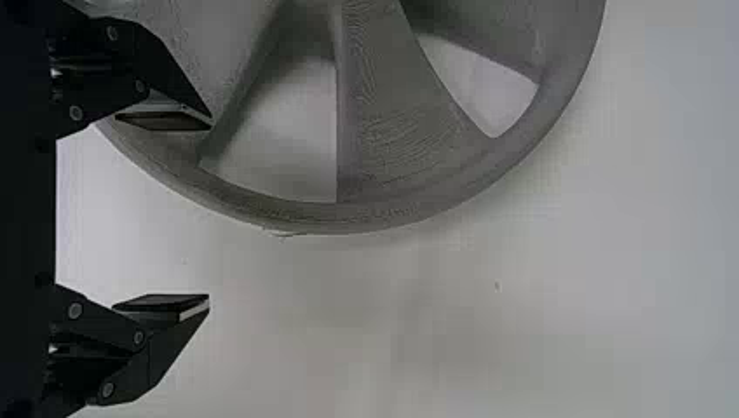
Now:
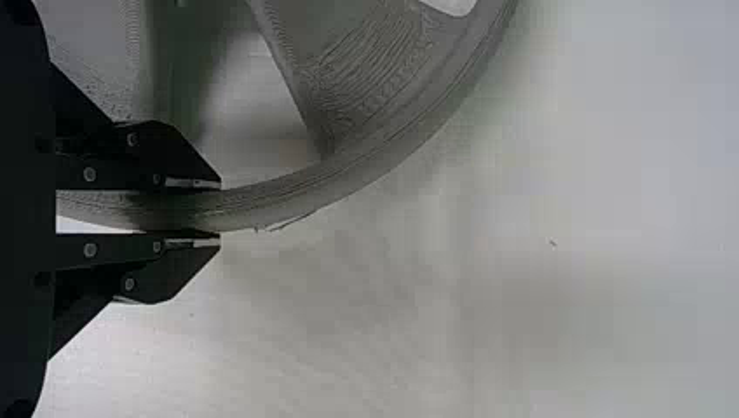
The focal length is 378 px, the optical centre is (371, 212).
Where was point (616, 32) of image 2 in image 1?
[595, 130]
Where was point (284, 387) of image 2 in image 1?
[246, 343]
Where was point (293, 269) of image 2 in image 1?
[280, 248]
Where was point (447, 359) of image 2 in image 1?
[385, 355]
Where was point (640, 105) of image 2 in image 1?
[596, 194]
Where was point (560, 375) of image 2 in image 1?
[471, 391]
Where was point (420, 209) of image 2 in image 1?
[399, 228]
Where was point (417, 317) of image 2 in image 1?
[371, 315]
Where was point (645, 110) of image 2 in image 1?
[599, 200]
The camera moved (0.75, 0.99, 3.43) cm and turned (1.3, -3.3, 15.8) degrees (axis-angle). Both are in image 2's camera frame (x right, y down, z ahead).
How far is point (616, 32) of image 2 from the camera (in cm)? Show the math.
In image 1: (595, 130)
Lens distortion: small
With the camera's turn undone = (595, 130) rotated by (-1.3, 3.3, -15.8) degrees = (593, 74)
Parallax in y = 74 - 32 = 42 px
Pixels from centre = 74 - 212 = -138 px
Depth = (focal length × move down - pixels from centre × move ahead) / parallax = (378 × 0.99 - (-138) × 3.43) / 42 = (374.22 - (-473.34)) / 42 = 847.56 / 42 = 20.2 cm
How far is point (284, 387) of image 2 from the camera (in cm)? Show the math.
In image 1: (246, 343)
Lens distortion: small
With the camera's turn undone = (246, 343) rotated by (-1.3, 3.3, -15.8) degrees = (309, 377)
Parallax in x = 309 - 284 = 25 px
Pixels from centre = 309 - 371 = -62 px
Depth = (focal length × move right - pixels from centre × move ahead) / parallax = (378 × 0.75 - (-62) × 3.43) / 25 = (283.5 - (-212.66)) / 25 = 496.16 / 25 = 19.8 cm
